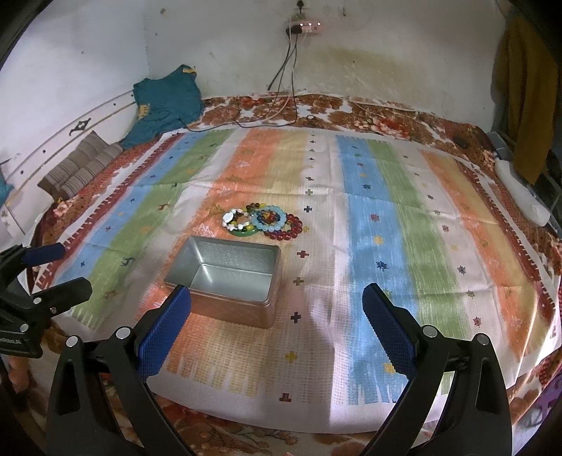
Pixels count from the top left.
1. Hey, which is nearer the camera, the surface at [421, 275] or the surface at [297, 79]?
The surface at [421, 275], by the look of it.
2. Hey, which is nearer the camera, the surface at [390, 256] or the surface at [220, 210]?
The surface at [390, 256], by the look of it.
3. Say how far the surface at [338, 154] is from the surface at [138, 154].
Best guess: 75.2 cm.
